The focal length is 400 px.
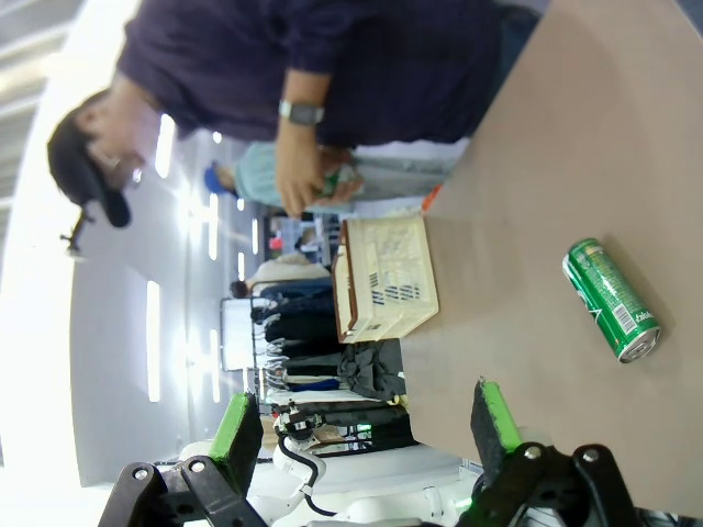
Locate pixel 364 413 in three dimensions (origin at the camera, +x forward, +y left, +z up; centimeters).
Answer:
(156.5, -3.1, -57.5)

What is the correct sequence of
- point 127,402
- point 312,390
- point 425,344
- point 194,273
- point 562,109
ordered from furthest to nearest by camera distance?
point 194,273, point 127,402, point 312,390, point 425,344, point 562,109

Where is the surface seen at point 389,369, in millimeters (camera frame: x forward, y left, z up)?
(1617, -136, -401)

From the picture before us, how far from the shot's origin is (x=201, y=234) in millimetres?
3555

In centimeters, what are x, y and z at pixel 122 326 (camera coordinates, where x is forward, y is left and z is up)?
(241.3, 160.4, -37.2)

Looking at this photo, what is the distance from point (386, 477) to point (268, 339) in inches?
33.56

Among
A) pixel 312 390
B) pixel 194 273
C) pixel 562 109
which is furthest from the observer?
pixel 194 273

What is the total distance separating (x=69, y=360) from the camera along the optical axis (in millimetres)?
1905

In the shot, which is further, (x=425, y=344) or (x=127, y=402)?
(x=127, y=402)

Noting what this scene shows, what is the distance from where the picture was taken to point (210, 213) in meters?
3.736

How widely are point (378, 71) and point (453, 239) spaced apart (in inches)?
14.64

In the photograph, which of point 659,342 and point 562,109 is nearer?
point 659,342

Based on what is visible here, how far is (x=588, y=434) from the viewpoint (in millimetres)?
400

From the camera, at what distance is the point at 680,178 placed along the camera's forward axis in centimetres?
26.3

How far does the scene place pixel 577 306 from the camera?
433 mm

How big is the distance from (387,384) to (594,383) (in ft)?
4.142

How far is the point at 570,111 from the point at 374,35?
0.360 m

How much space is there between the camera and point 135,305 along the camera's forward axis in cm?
257.9

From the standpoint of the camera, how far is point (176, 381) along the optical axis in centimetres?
283.3

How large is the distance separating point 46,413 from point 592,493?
8.454 feet

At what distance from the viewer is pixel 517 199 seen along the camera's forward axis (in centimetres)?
55.6

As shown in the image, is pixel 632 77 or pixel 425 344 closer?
pixel 632 77

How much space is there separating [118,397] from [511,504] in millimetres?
2797
